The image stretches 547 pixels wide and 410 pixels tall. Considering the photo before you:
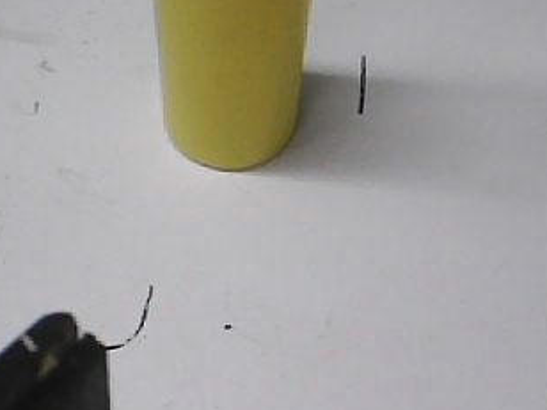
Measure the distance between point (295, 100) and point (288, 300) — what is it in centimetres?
8.8

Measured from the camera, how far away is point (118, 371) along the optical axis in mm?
352

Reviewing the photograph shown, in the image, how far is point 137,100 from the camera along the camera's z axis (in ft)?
1.379

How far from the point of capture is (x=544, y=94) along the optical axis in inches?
17.14

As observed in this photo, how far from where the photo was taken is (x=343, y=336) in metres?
0.364

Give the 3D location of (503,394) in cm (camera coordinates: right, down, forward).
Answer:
(9.2, 7.5, 35.4)

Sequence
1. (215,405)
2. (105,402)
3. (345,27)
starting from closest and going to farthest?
(105,402) → (215,405) → (345,27)

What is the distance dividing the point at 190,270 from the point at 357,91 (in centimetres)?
12.6

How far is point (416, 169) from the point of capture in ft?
1.338

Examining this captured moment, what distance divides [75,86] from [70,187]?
2.27 inches

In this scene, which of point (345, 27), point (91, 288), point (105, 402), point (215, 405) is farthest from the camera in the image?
point (345, 27)

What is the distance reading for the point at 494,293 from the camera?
0.377 metres

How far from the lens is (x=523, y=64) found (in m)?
0.445

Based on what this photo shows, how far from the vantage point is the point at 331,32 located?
1.474 ft

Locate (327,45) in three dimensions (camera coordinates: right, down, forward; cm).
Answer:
(2.8, -8.2, 44.4)

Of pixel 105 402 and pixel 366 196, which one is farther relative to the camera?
pixel 366 196

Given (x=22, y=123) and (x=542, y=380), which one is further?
(x=22, y=123)

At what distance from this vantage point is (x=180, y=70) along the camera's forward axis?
35.0cm

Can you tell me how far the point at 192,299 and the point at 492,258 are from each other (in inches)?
5.19

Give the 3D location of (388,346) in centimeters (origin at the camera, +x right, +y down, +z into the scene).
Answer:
(4.7, 5.8, 36.2)

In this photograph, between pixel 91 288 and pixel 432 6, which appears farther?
pixel 432 6

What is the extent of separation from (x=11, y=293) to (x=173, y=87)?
0.348 ft

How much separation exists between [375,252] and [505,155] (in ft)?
0.281
